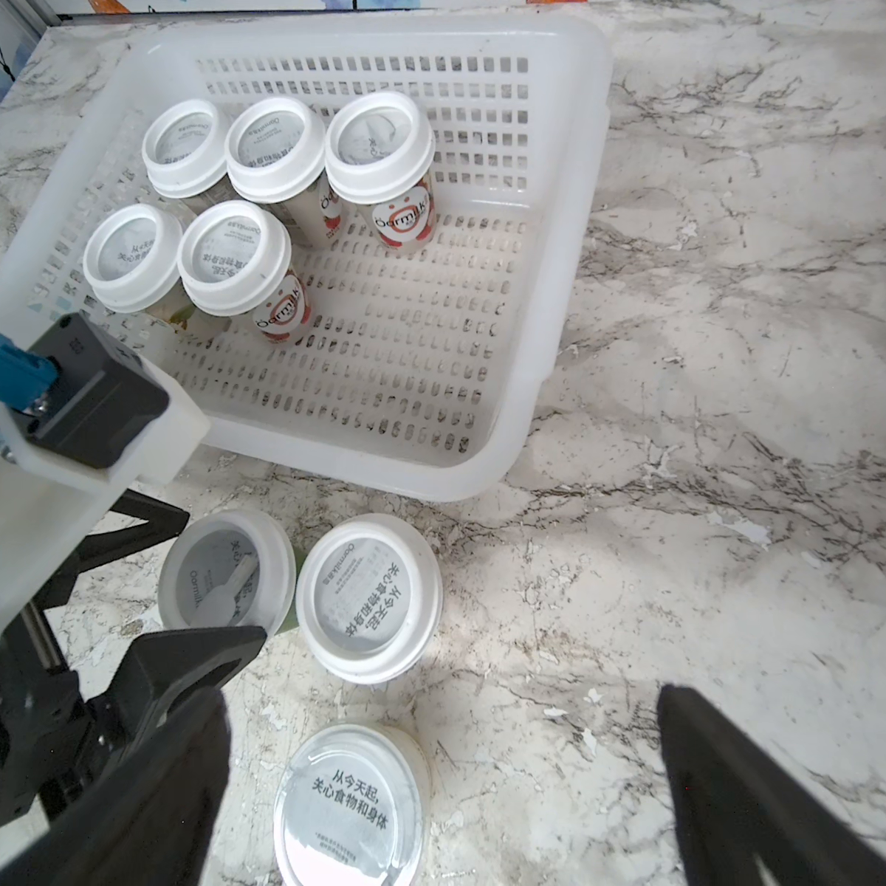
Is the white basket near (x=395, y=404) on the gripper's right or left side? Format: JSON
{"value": "left"}

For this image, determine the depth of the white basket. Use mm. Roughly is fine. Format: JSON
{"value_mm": 343}

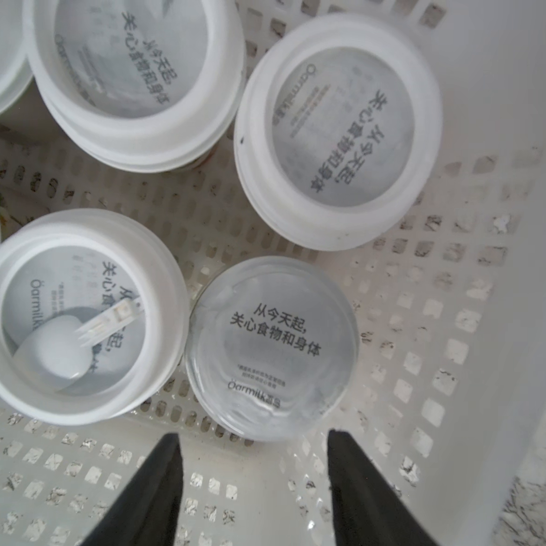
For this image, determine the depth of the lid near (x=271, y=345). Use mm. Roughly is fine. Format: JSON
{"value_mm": 130}

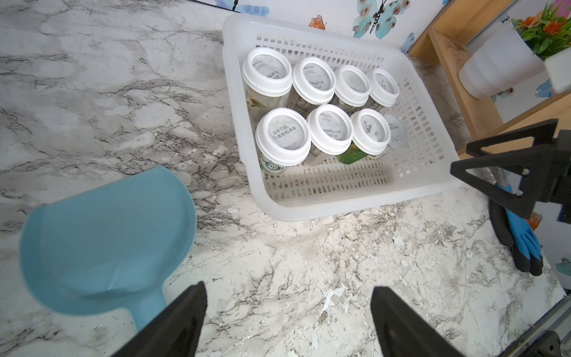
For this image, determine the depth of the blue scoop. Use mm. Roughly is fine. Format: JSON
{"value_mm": 216}

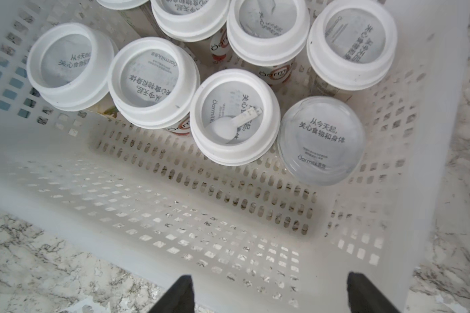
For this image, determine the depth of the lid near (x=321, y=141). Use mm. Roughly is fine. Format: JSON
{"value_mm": 188}

